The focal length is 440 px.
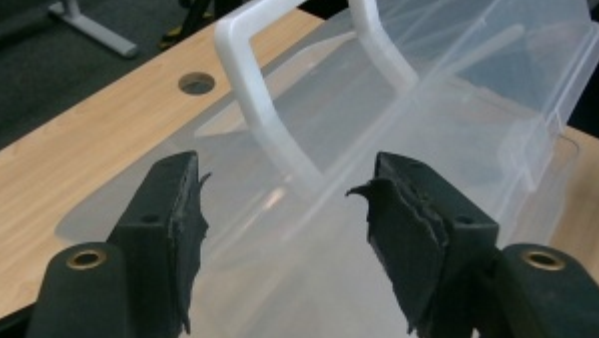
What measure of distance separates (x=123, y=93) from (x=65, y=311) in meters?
0.546

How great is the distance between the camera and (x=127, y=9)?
187.7 cm

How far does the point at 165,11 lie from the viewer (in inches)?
74.60

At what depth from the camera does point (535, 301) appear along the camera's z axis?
6.5 cm

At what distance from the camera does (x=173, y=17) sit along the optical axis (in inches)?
73.65

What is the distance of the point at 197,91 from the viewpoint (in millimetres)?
577

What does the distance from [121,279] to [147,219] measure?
0.016m

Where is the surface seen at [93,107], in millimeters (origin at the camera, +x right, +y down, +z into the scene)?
(-261, -79, 528)

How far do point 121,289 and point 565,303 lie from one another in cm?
6.5

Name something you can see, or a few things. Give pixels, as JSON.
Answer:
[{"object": "handle", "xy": [249, 79]}]

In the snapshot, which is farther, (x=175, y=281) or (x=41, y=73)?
(x=41, y=73)

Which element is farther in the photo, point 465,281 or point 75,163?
point 75,163

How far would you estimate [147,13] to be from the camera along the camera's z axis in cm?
187.1

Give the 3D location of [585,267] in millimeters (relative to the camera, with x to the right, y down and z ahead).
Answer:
(281, 98, 454)

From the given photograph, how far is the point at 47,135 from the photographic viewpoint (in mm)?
489

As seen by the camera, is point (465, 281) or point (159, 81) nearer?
point (465, 281)

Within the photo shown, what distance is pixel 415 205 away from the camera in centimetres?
9.2

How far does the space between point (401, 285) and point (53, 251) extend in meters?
0.397
